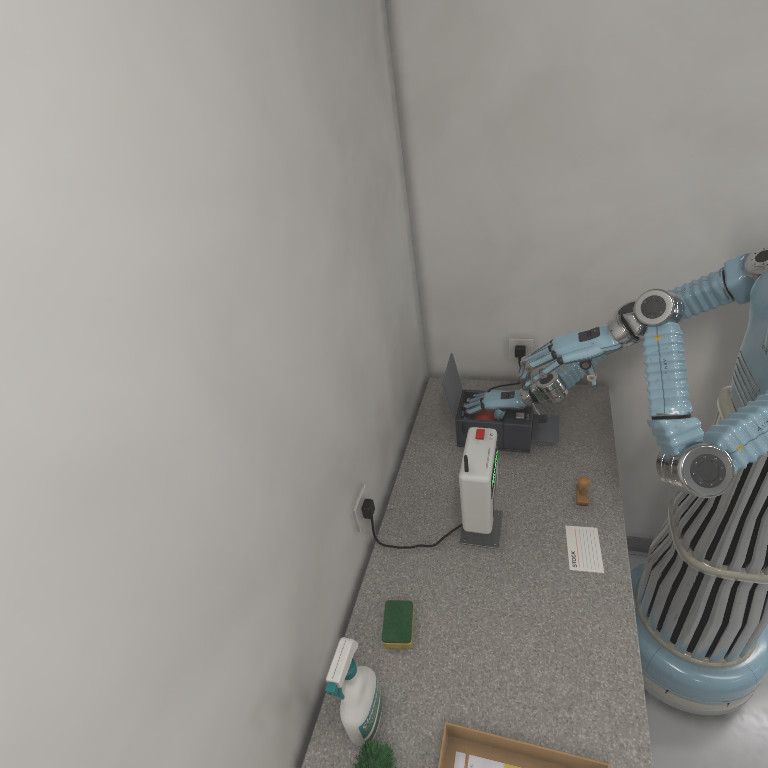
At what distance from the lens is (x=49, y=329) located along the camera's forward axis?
16.90 inches

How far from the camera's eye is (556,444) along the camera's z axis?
1504 millimetres

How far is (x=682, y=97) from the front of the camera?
1.172 metres

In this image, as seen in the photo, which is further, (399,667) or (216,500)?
(399,667)

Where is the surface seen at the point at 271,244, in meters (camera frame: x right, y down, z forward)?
(-0.174, -0.216, 0.769)

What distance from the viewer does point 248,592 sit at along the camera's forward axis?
2.483 feet

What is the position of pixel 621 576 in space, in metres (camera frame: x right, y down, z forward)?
(0.550, 0.445, 1.148)

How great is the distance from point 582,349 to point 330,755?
917mm

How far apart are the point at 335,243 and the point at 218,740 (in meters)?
0.854

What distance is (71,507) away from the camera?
459 millimetres

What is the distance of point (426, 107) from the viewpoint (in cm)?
133.0

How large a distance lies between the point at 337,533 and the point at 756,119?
1360 mm

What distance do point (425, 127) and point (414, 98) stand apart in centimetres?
7.6

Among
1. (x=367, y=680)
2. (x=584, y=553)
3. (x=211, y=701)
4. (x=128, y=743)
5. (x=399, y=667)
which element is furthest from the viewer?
(x=584, y=553)

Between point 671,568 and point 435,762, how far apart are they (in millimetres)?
957

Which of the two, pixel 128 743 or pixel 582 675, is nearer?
pixel 128 743

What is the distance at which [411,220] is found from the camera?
153.2 cm

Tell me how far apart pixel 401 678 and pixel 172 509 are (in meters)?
0.714

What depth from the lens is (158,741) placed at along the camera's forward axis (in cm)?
58.5

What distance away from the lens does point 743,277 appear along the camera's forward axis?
1.157 metres

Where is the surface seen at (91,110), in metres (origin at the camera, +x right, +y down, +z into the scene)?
(-0.270, -0.252, 0.457)

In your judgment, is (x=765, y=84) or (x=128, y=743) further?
(x=765, y=84)

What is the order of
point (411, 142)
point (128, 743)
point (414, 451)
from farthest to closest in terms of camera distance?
point (414, 451), point (411, 142), point (128, 743)
